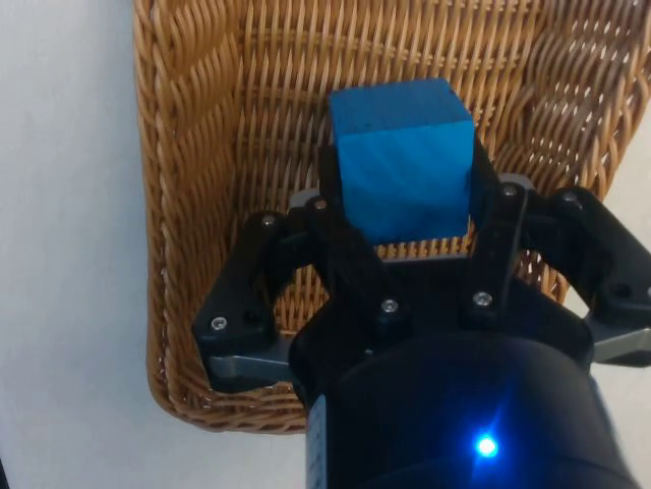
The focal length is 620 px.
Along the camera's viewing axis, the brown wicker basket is 0.279m out.
